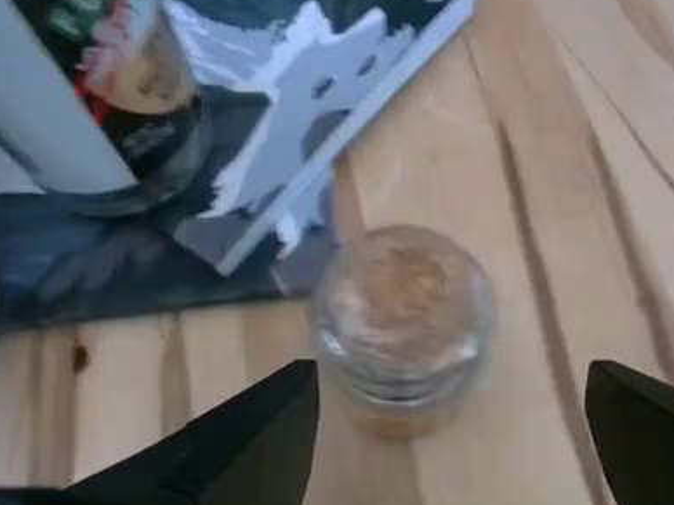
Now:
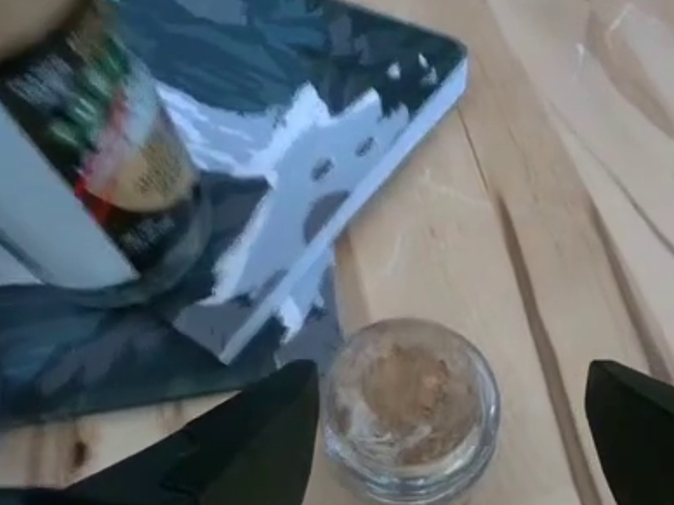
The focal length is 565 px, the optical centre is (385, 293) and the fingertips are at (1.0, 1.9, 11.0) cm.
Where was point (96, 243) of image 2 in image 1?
[95, 146]
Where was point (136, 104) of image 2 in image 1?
[137, 0]
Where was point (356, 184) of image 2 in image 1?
[358, 103]
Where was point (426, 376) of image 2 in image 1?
[422, 276]
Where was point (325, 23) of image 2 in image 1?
out of view
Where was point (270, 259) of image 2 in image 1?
[269, 174]
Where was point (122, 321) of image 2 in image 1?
[121, 231]
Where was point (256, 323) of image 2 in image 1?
[254, 237]
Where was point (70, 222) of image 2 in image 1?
[69, 122]
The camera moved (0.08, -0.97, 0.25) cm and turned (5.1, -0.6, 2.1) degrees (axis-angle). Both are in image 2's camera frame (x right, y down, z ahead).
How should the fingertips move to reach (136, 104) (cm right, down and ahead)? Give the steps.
Match in image 1: (137, 0)
Lens distortion: small, but there's too little parallax to triangulate reliably
Estimated depth ≈ 13.2 cm
Right of the camera = (x − centre x) × depth ÷ focal length = (136 − 385) × 13.2 ÷ 565 = -5.8 cm
Down from the camera = (y − centre y) × depth ÷ focal length = (104 − 293) × 13.2 ÷ 565 = -4.4 cm
Offset = (right, down, depth) − fingertips = (-5.8, -4.4, 13.2) − (1.0, 1.9, 11.0) = (-6.8, -6.3, 2.2) cm
Is that point where the fingertips would close? no
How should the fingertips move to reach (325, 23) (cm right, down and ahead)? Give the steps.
Match in image 1: out of view, so can't triangulate
Estimated depth ≈ 23.5 cm
Right of the camera = (x − centre x) × depth ÷ focal length = (325 − 385) × 23.5 ÷ 565 = -2.5 cm
Down from the camera = (y − centre y) × depth ÷ focal length = (23 − 293) × 23.5 ÷ 565 = -11.2 cm
Offset = (right, down, depth) − fingertips = (-2.5, -11.2, 23.5) − (1.0, 1.9, 11.0) = (-3.5, -13.1, 12.5) cm
Is that point where the fingertips would close? no
